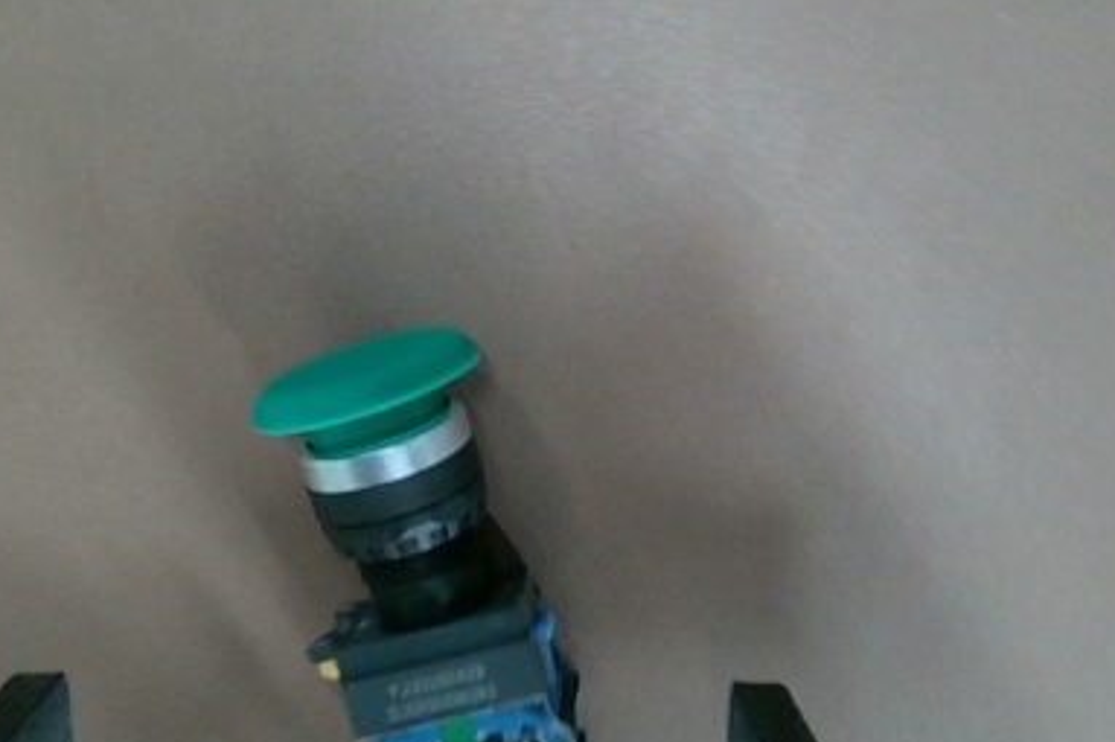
The green button @ column 365, row 397 sits 17.1 centimetres from the camera.
